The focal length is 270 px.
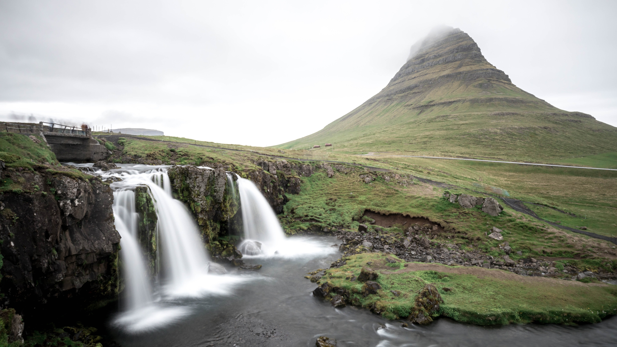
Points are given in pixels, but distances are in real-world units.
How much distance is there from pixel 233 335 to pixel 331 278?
25.3ft

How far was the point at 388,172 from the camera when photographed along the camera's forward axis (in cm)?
4488

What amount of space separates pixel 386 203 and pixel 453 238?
10448 mm

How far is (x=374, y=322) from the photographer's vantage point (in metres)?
14.3

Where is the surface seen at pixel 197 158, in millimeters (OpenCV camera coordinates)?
(-14857, -2003, 35562)

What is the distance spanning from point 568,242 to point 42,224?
36.1m

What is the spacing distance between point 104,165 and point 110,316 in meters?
17.0

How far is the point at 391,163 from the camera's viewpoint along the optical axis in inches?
2311

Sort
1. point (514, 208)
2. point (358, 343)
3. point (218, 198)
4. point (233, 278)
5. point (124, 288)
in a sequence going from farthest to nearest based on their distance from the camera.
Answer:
point (514, 208) → point (218, 198) → point (233, 278) → point (124, 288) → point (358, 343)

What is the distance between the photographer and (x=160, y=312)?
15586 millimetres

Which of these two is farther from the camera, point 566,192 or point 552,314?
point 566,192

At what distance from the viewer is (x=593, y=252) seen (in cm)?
2158

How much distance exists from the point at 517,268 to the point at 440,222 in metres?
8.33

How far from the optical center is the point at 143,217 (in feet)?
59.2

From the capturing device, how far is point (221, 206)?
998 inches

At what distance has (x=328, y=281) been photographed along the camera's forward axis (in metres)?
17.8

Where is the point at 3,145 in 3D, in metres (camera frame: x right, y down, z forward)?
(-17.56, -1.61, 15.36)

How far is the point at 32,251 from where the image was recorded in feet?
36.4

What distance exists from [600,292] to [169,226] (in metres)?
28.6

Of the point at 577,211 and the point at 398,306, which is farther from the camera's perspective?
the point at 577,211

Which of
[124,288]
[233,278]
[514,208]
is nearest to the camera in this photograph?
[124,288]

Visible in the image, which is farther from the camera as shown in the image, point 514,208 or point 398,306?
point 514,208

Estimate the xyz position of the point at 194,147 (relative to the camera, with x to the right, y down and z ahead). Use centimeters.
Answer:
(-1882, -433, 4422)
